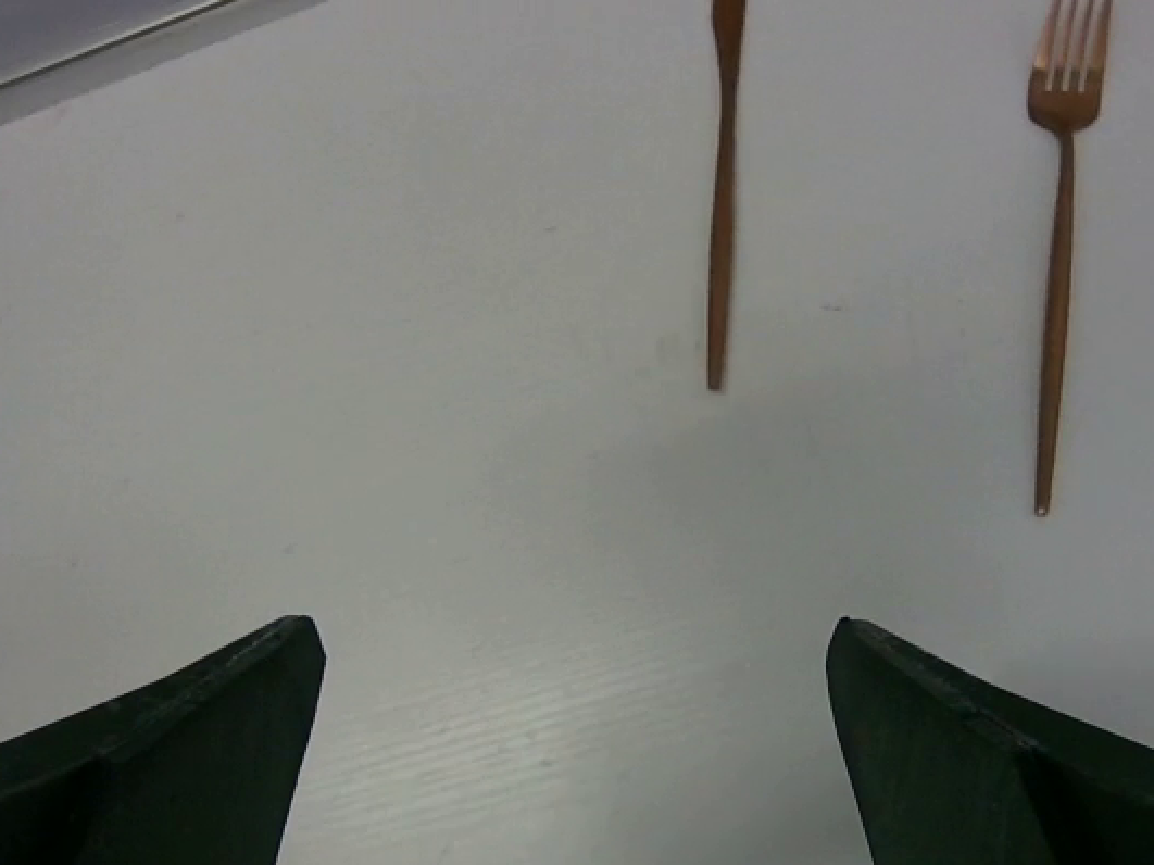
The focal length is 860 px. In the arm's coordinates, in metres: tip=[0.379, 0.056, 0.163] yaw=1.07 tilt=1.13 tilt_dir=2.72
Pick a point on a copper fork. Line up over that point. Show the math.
Copper fork: at (1059, 261)
Spot straight below the gripper: (651, 694)
Error right in the image ≈ 0.156 m
Error up in the image ≈ 0.155 m
Image right, in the arm's axes = (cos(yaw), sin(yaw)) = (cos(1.07), sin(1.07)) = (0.480, 0.877)
Image up, in the arm's axes = (-sin(yaw), cos(yaw)) = (-0.877, 0.480)
Move = error right * image right + error up * image up = 0.156 * (0.480, 0.877) + 0.155 * (-0.877, 0.480) = (-0.061, 0.211) m
Target = tip + move = (0.379, 0.056) + (-0.061, 0.211) = (0.318, 0.267) m
Distance to move = sqrt((-0.061)^2 + 0.211^2) = 0.220 m
Already lined up (within 0.02 m)? 0.220 >= 0.02, so no
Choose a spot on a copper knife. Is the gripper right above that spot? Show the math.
Copper knife: at (720, 194)
Spot straight below the gripper: (651, 694)
Error right in the image ≈ 0.034 m
Error up in the image ≈ 0.199 m
Image right, in the arm's axes = (cos(yaw), sin(yaw)) = (cos(1.07), sin(1.07)) = (0.480, 0.877)
Image up, in the arm's axes = (-sin(yaw), cos(yaw)) = (-0.877, 0.480)
Move = error right * image right + error up * image up = 0.034 * (0.480, 0.877) + 0.199 * (-0.877, 0.480) = (-0.158, 0.125) m
Target = tip + move = (0.379, 0.056) + (-0.158, 0.125) = (0.221, 0.181) m
Distance to move = sqrt((-0.158)^2 + 0.125^2) = 0.201 m
Lined up (within 0.02 m)? 0.201 >= 0.02, so no
